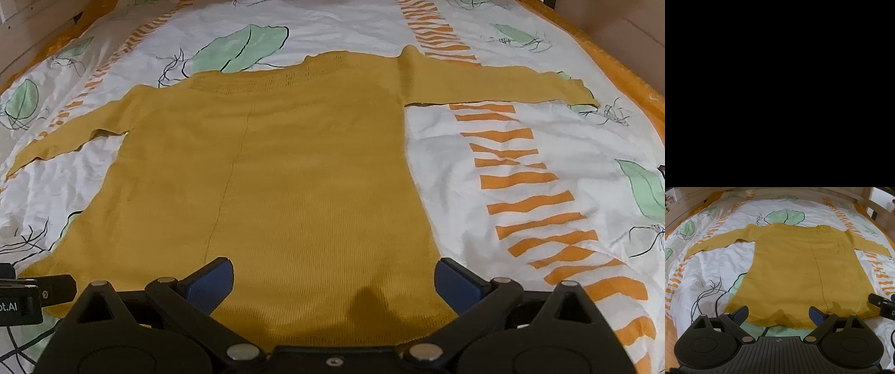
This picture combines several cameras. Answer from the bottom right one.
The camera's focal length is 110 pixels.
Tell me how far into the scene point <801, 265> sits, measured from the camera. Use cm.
30.3 centimeters.
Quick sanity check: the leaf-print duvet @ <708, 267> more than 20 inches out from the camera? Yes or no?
No.
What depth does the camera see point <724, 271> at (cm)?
29.5 centimeters.
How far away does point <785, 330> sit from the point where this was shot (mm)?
192 millimeters.
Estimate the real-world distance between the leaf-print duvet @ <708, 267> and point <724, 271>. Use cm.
7.8 centimeters.
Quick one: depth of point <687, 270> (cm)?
28.2 centimeters.
